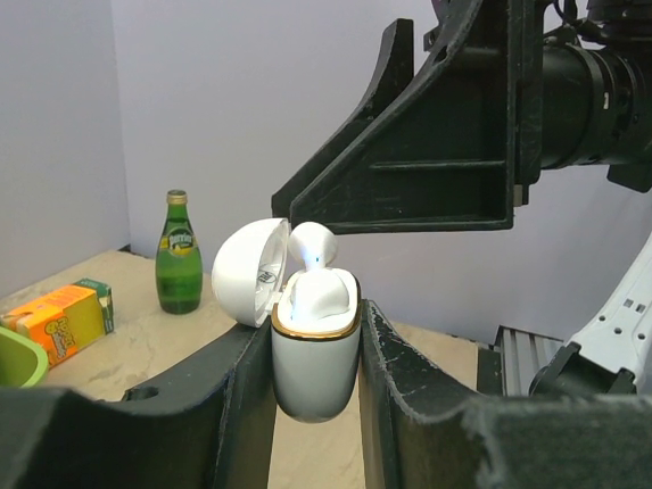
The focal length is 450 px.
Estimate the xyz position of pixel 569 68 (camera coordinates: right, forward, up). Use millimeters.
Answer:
(105, 184, 75)

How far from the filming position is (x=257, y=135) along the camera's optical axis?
74.7cm

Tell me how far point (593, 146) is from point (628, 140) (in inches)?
0.77

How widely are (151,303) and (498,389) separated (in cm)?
53.1

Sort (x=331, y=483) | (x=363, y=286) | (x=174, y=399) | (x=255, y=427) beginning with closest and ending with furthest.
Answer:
1. (x=174, y=399)
2. (x=255, y=427)
3. (x=331, y=483)
4. (x=363, y=286)

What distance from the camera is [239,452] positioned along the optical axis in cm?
7.9

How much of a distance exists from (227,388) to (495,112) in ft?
0.438

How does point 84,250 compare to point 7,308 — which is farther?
point 84,250

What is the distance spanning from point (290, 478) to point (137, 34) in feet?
2.394

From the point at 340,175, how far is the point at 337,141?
62 mm

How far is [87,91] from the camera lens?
2.456 feet

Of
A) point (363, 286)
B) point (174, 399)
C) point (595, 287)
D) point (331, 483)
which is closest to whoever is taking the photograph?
point (174, 399)

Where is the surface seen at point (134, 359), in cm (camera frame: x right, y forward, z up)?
(-24.6, 58.1, -14.9)

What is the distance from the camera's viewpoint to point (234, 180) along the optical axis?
0.791 m

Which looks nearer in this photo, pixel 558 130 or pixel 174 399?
pixel 174 399

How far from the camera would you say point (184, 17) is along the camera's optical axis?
0.719 m

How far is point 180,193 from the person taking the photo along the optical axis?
2.088ft

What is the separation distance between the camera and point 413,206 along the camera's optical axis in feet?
0.545

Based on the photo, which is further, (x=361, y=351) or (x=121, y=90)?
(x=121, y=90)

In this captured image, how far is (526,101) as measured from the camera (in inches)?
6.36

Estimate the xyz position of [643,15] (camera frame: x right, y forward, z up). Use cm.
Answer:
(13.8, 18.5, 10.0)

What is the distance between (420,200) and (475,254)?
56.1 centimetres

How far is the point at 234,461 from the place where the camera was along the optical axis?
0.075 meters
